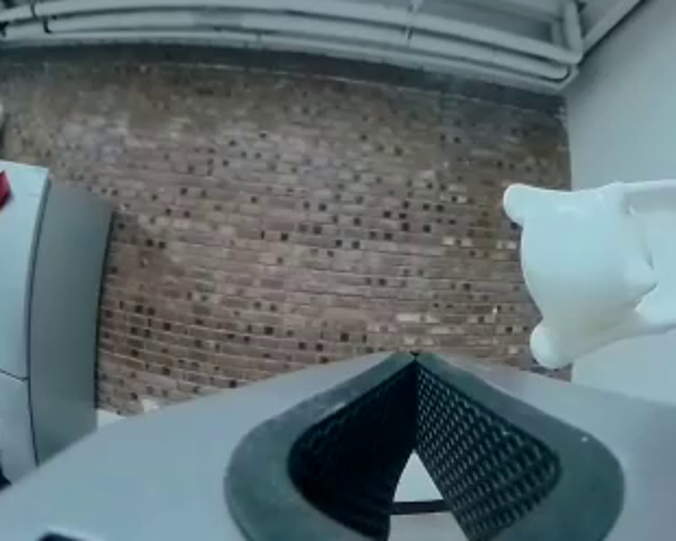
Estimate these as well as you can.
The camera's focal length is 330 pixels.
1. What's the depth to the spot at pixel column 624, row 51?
Around 1.04 metres.
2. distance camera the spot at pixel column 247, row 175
Around 1.67 metres.
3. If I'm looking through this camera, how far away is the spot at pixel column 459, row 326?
Around 1.65 metres.
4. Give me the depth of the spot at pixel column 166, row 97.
Around 1.67 metres.
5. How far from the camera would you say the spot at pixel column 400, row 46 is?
Around 1.46 metres.
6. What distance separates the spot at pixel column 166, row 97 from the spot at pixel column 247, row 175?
Around 0.71 metres.
